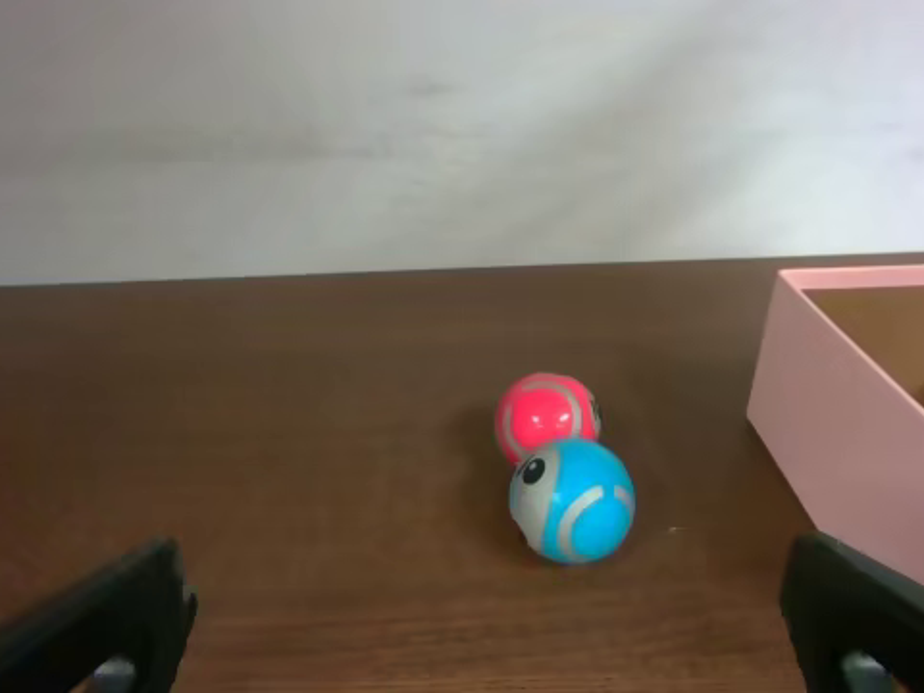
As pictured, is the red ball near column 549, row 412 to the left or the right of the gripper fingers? right
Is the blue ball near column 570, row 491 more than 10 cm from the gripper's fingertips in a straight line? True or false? true
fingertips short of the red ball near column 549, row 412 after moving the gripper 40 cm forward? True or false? false
